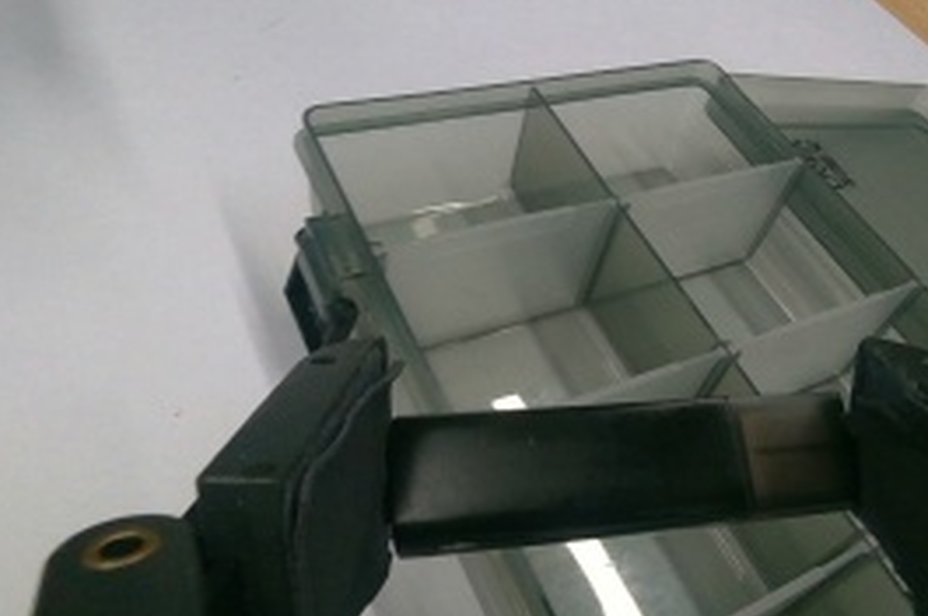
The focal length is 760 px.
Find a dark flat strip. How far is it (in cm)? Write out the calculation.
Position in the image: (611, 474)
Endpoints: (392, 489), (852, 450)
Size in pixels = √((852 − 392)² + (489 − 450)²) = 462 px
True size ≈ 5.2 cm
Depth = focal length × true size / size in pixels = 760 × 5.2 / 462 = 8.6 cm
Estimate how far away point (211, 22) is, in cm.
26.3
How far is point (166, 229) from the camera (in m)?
0.205
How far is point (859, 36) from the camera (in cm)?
36.5
